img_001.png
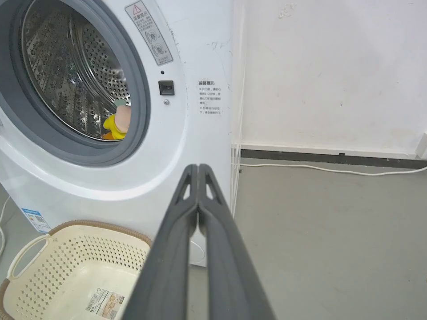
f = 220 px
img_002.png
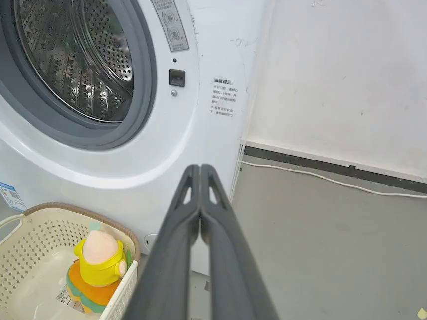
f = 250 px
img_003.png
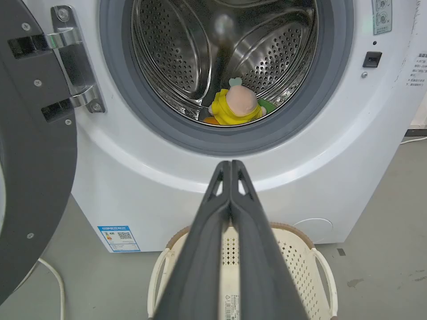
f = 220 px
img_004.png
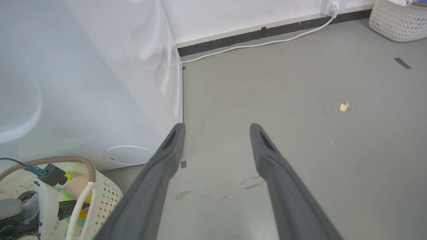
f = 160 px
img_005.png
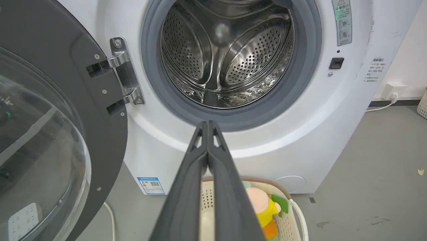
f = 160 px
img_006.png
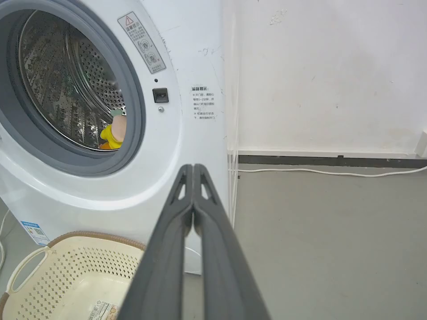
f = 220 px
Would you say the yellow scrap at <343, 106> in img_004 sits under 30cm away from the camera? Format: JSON {"value": false}
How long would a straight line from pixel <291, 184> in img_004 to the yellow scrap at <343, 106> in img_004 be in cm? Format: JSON {"value_cm": 55.9}
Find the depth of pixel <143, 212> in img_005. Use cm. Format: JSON {"value_cm": 57.4}
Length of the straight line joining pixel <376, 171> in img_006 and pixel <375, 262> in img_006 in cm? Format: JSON {"value_cm": 40.5}
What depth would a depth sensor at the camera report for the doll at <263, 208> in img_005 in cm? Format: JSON {"value_cm": 42.6}
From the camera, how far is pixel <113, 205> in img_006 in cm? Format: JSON {"value_cm": 45.8}
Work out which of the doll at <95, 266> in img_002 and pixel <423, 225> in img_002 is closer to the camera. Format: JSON {"value": "doll at <95, 266> in img_002"}
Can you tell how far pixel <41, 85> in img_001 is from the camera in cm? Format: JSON {"value_cm": 46.8}
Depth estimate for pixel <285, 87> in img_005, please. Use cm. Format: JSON {"value_cm": 36.9}
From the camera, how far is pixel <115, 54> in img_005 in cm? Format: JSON {"value_cm": 30.6}
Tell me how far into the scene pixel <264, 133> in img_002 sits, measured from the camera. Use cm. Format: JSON {"value_cm": 91.4}
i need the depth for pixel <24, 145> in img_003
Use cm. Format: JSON {"value_cm": 26.1}
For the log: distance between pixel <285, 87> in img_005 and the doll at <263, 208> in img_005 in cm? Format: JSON {"value_cm": 32.0}
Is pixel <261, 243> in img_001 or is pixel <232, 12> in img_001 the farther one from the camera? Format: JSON {"value": "pixel <261, 243> in img_001"}
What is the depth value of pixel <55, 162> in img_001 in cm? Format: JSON {"value_cm": 46.2}
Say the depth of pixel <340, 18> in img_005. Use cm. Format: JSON {"value_cm": 26.0}
